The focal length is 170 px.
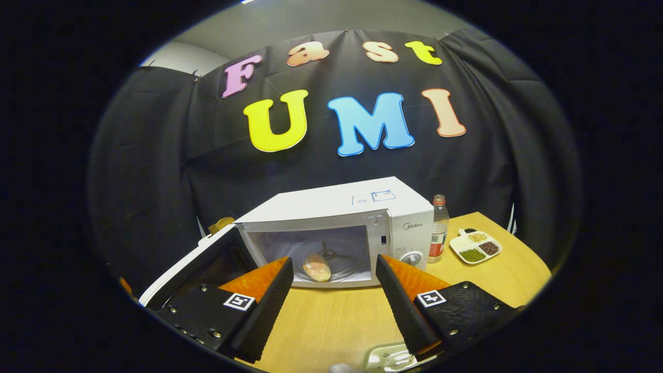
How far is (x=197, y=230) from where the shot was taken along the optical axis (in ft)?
2.103

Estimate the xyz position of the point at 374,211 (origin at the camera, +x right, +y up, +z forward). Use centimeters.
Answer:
(7.0, -3.9, 26.8)

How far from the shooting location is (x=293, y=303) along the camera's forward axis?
0.296 meters

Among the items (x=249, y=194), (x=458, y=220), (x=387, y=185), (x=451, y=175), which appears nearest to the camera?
(x=387, y=185)

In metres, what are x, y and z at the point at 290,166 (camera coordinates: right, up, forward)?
(-0.184, 0.118, 0.704)

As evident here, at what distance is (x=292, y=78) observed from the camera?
2.066 ft

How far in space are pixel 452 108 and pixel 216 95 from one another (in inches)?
50.77

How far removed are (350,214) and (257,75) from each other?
95.9cm

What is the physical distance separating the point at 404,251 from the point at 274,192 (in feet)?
2.061

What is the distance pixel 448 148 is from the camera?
1.967 feet

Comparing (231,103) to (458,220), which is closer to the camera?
(458,220)

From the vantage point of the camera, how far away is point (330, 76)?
24.18 inches

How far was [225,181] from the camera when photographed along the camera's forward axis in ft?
2.324

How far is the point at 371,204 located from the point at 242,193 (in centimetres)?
67.2

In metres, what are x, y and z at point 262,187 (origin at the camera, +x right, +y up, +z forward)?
(-0.330, 0.016, 0.733)

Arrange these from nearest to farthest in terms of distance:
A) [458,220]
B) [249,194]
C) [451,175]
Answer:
[458,220]
[451,175]
[249,194]

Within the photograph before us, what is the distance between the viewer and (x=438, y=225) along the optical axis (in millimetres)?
334

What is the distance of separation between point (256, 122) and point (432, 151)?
0.829m

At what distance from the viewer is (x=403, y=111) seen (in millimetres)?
608

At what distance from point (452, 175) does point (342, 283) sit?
2.245 feet

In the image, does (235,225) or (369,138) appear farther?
(369,138)

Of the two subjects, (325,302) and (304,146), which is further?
(304,146)

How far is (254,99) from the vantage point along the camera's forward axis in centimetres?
65.8
